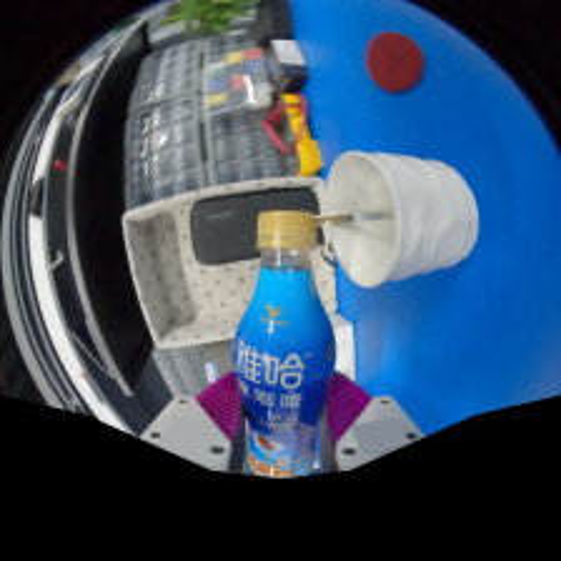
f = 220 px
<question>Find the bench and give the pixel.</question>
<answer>This photo doesn't show any bench.</answer>
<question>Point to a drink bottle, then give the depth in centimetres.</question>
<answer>[281, 351], 8.4 cm</answer>
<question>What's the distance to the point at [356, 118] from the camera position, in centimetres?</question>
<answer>About 21.1 cm</answer>
